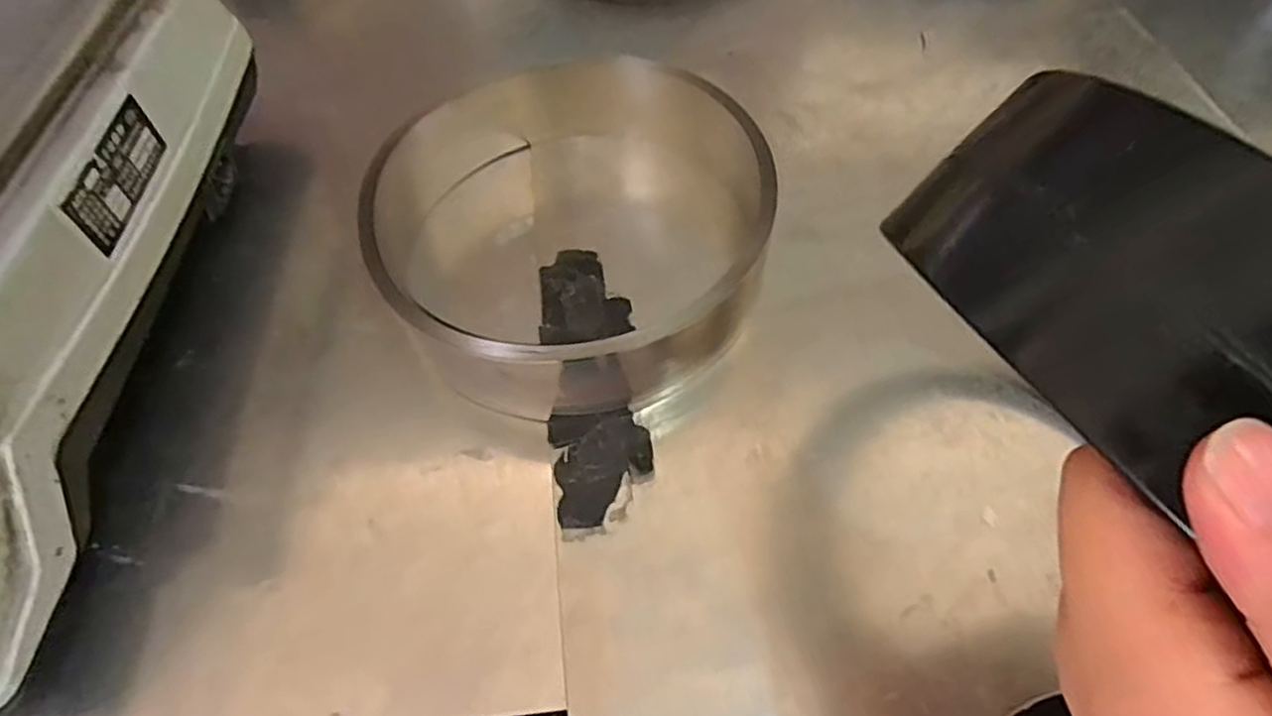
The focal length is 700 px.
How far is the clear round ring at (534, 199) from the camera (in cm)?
31.2
